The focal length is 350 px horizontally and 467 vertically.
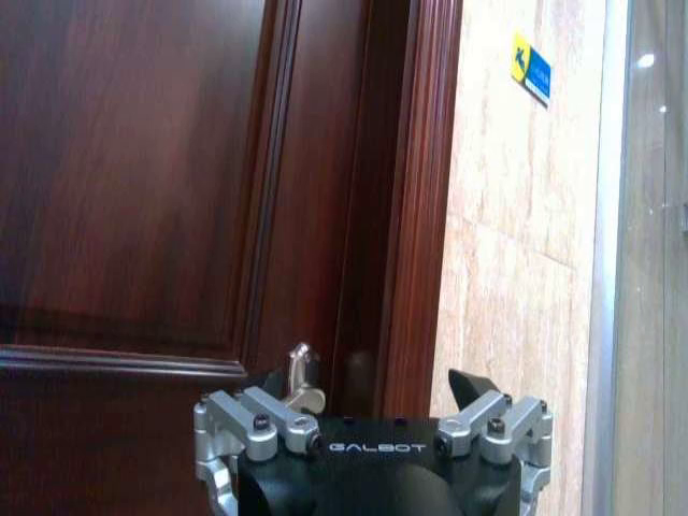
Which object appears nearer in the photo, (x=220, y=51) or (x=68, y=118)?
(x=68, y=118)

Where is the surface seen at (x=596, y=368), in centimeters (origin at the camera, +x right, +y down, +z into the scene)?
(49.3, 16.3, 70.1)

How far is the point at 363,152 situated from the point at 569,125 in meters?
0.451

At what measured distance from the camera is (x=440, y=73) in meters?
0.455

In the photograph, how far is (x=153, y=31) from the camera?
37.0cm

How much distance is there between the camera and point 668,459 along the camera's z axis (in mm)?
622

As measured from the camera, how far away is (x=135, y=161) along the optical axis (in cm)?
36.0

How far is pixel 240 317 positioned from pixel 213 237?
7.8 cm

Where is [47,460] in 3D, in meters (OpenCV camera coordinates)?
(-0.277, 0.137, 0.316)

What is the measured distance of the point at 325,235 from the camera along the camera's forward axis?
485mm

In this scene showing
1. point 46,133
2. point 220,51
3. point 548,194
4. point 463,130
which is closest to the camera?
point 46,133

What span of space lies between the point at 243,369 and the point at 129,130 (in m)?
0.230

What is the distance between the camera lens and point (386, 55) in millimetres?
489

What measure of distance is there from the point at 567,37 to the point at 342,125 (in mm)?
498

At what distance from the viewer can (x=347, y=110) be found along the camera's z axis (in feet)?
1.667

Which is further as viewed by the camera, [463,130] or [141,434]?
[463,130]

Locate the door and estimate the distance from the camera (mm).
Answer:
[161,215], 373 mm

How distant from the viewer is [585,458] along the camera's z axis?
2.255ft
